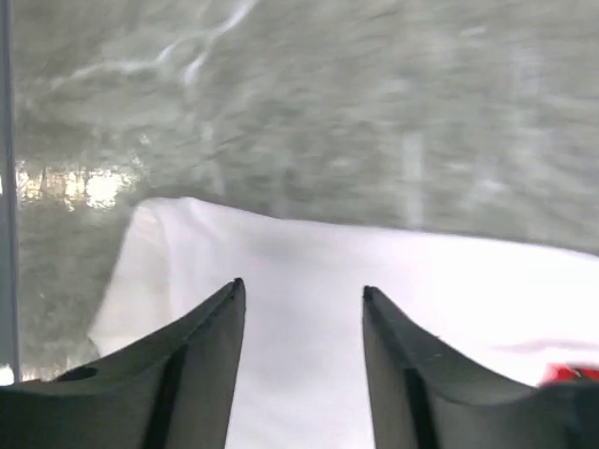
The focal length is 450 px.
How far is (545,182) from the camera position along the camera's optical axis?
0.33m

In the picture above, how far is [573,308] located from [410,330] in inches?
11.93

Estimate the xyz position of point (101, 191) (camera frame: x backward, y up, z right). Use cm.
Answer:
(-23.6, 1.7, -10.2)

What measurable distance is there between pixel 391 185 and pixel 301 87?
0.08 meters

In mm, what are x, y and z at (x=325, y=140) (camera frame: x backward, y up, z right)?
(-272, 50, 16)

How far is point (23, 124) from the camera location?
22.4 cm

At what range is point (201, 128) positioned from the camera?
0.818ft

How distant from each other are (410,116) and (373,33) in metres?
0.06

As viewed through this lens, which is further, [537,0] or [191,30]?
[537,0]

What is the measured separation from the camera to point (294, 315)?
0.27 metres

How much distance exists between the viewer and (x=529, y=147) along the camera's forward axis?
321 millimetres

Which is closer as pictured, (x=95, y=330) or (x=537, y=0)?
(x=95, y=330)

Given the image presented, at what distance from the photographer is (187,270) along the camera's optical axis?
0.25 meters

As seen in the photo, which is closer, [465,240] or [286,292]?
[286,292]

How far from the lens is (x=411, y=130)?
290 mm

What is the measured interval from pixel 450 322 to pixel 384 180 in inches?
4.24

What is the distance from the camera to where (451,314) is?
0.30 metres

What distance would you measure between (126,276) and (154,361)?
0.561 feet

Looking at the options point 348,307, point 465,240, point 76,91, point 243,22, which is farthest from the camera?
point 465,240

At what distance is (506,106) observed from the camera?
312 mm

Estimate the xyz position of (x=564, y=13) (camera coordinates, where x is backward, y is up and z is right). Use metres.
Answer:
(-0.323, 0.155, 0.194)

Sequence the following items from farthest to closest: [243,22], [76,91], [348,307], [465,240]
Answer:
1. [465,240]
2. [348,307]
3. [243,22]
4. [76,91]

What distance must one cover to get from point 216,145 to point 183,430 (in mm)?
190
